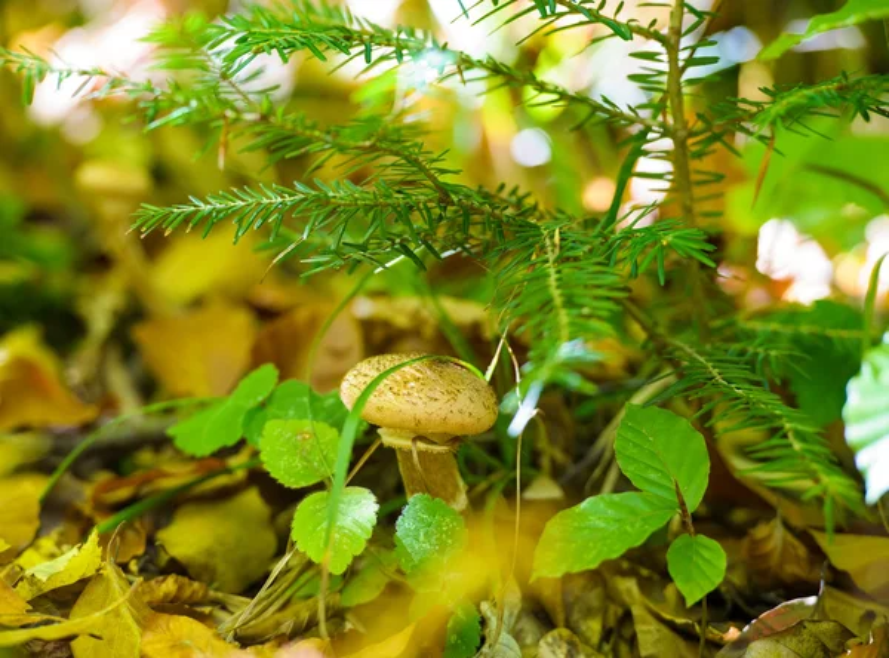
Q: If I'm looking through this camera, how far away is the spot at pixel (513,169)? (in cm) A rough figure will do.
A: 71 cm
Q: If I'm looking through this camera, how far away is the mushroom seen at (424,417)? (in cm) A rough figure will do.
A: 32 cm
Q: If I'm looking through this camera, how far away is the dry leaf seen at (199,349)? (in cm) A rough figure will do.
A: 58 cm
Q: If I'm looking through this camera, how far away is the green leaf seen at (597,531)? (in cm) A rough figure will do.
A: 32 cm
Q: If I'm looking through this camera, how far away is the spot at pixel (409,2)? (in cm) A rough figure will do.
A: 74 cm
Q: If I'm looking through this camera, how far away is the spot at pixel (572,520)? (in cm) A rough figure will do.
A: 32 cm
